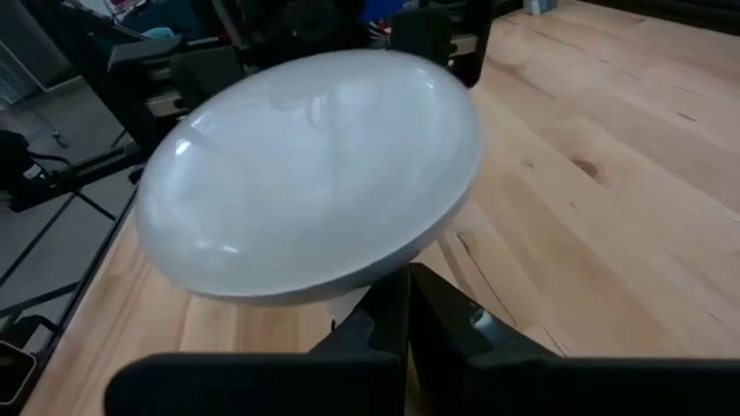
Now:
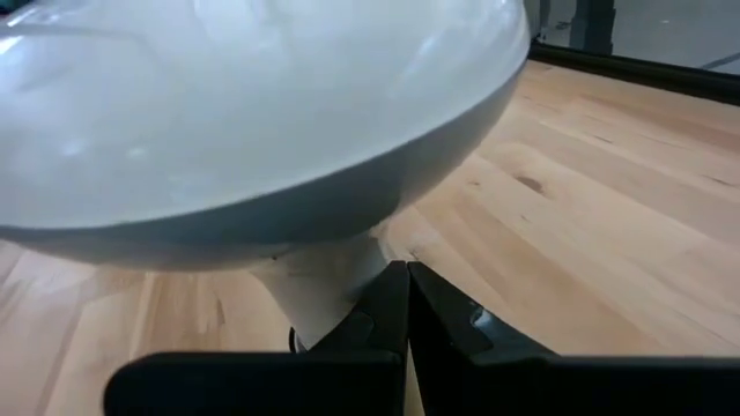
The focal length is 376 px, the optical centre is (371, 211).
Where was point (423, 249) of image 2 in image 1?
[469, 232]
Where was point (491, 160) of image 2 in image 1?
[549, 139]
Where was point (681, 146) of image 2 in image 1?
out of view
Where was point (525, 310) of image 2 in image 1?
[554, 297]
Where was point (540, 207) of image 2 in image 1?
[591, 194]
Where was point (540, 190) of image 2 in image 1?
[596, 174]
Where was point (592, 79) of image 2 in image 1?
[692, 33]
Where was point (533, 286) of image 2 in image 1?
[566, 275]
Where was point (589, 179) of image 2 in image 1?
[652, 164]
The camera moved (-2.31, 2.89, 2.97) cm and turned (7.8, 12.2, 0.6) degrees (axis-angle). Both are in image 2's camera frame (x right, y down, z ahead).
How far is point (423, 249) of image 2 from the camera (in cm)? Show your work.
Match in image 1: (469, 232)
Lens distortion: small
Corrected for the turn = (469, 232) rotated by (-7.8, -12.2, -0.6) degrees = (388, 282)
Shift in x = 388 - 423 = -35 px
Pixels from centre = 388 - 371 = 17 px
Depth = (focal length × move right - pixels from centre × move ahead) / shift = (376 × (-2.31) - 17 × 2.97) / (-35) = (-868.56 - 50.49) / (-35) = -919.05 / (-35) = 26.3 cm
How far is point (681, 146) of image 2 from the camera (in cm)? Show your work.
Match in image 1: out of view, so can't triangulate
Depth ≈ 30.8 cm
